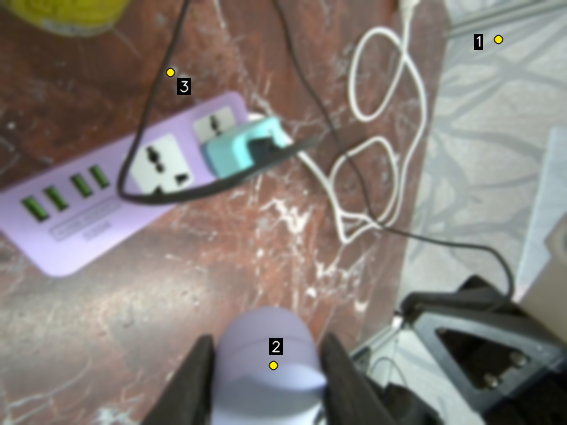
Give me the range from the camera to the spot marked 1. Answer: 596mm
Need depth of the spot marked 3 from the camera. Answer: 171mm
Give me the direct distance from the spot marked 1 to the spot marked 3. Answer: 781mm
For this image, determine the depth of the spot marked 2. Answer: 71mm
